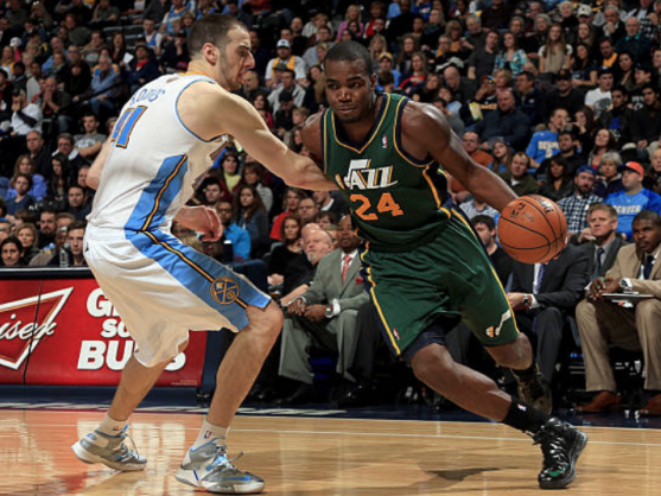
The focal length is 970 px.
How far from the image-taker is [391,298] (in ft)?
13.5

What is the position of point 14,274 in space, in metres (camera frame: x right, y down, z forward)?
(-2.80, 0.24, 8.60)

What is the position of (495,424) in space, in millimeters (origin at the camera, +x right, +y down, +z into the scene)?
(1067, 1140, 6269)

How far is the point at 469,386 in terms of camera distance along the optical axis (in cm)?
395

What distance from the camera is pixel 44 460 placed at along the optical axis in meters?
4.55

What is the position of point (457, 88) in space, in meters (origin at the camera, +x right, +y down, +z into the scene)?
(1.60, -2.02, 12.24)

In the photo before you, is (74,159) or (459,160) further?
(74,159)

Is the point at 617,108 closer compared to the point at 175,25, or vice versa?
the point at 617,108

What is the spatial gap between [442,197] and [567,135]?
258 inches

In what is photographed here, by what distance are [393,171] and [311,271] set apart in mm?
4608

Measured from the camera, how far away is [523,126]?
11.4 metres

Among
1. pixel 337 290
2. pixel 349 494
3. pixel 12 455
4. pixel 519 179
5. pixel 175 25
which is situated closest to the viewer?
pixel 349 494

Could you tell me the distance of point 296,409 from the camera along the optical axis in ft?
24.0

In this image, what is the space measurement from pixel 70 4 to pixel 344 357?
1429 centimetres

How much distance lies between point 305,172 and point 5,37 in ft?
54.6

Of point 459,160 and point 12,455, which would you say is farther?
point 12,455

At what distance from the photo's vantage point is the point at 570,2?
12756mm

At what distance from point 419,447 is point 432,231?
4.79 ft

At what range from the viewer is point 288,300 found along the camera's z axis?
8250 mm

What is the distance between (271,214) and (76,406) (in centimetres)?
435

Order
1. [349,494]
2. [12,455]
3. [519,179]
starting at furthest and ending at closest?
[519,179] → [12,455] → [349,494]

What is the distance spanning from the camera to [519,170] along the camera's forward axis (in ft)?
31.8

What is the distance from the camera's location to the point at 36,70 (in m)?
16.8
